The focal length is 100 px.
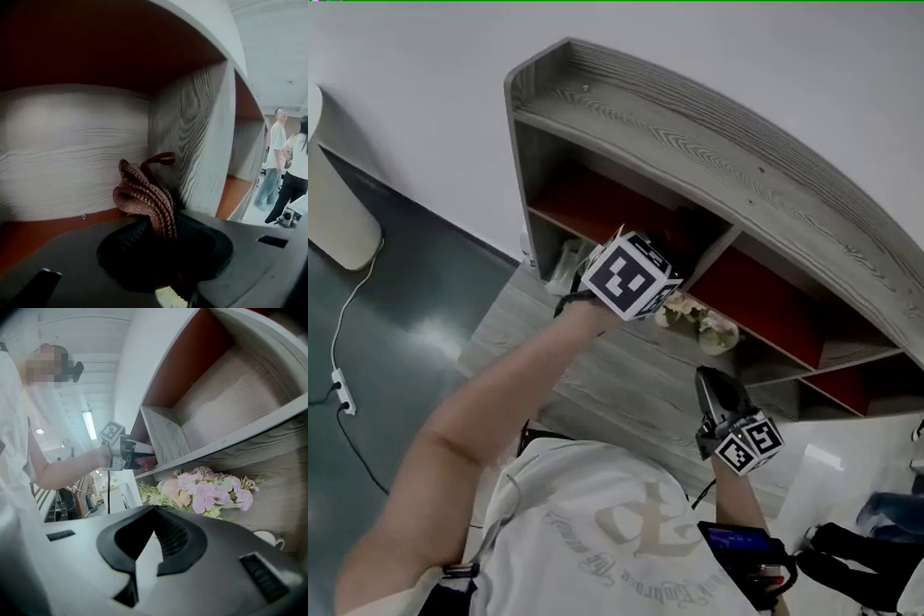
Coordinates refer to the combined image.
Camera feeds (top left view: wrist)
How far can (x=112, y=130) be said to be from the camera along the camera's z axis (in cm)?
14.8

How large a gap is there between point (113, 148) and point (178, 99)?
0.114 metres

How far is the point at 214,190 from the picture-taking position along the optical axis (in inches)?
3.21

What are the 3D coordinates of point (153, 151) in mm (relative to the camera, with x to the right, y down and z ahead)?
(-2, -4, 172)

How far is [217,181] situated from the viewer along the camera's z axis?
79mm

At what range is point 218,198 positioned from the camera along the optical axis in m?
0.082

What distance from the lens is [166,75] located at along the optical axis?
10.5 centimetres

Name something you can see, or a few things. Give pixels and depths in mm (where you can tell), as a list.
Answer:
- divider [192,146]: 102 mm
- wooden back wall [61,154]
- brown knitted cloth [147,199]: 87 mm

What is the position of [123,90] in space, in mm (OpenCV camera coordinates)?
(-48, -96, 142)

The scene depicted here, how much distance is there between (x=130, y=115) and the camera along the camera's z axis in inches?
6.19

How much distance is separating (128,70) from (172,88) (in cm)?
5.8

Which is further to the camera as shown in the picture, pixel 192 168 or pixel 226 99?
pixel 192 168

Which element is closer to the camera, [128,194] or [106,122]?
[128,194]

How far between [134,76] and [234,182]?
0.368m

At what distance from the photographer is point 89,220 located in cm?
13.8

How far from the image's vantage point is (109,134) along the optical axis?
14.7 cm

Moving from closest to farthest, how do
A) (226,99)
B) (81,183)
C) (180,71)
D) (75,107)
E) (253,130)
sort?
(226,99) < (180,71) < (75,107) < (81,183) < (253,130)

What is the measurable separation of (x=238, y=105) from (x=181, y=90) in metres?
0.146
